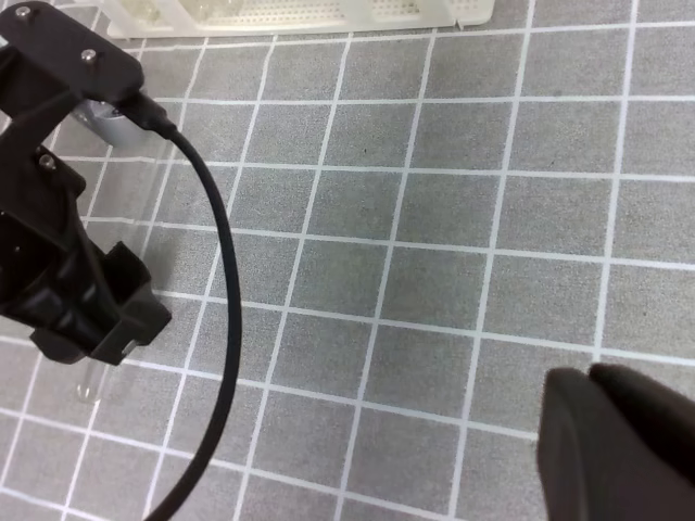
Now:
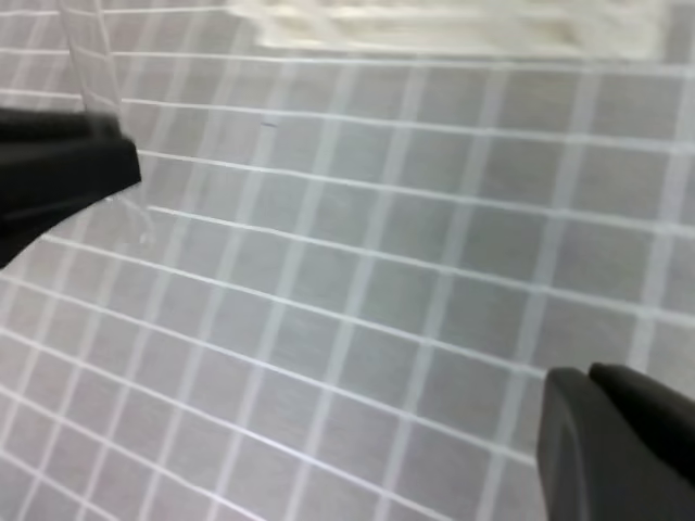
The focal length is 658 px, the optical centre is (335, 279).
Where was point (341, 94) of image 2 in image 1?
[200, 79]
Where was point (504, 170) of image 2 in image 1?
[363, 138]
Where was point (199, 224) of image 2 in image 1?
hidden
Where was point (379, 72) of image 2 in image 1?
[237, 55]
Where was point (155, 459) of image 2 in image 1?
out of view
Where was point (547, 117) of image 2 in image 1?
[400, 85]
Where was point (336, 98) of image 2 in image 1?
[195, 83]
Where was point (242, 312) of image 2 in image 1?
hidden
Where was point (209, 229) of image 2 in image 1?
hidden
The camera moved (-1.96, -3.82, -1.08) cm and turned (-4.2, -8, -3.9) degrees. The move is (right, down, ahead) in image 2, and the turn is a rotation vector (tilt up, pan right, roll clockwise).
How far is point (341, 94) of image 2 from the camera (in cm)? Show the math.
Same point in image 1: (200, 79)
Lens distortion: small
Without the rotation = (200, 79) rotated by (4.2, 8, 3.9) degrees = (307, 23)
Disparity in y = 23 - 94 = -71 px
Pixels from centre = 23 - 279 = -256 px
Depth = (focal length * move down - pixels from centre * move ahead) / disparity = (658 * (-3.82) - (-256) * (-1.08)) / (-71) = (-2513.56 - 276.48) / (-71) = -2790.04 / (-71) = 39.3 cm
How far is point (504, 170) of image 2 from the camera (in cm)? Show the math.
Same point in image 1: (363, 138)
Lens distortion: small
Without the rotation = (363, 138) rotated by (4.2, 8, 3.9) degrees = (469, 89)
Disparity in y = 89 - 170 = -81 px
Pixels from centre = 89 - 279 = -190 px
Depth = (focal length * move down - pixels from centre * move ahead) / disparity = (658 * (-3.82) - (-190) * (-1.08)) / (-81) = (-2513.56 - 205.2) / (-81) = -2718.76 / (-81) = 33.6 cm
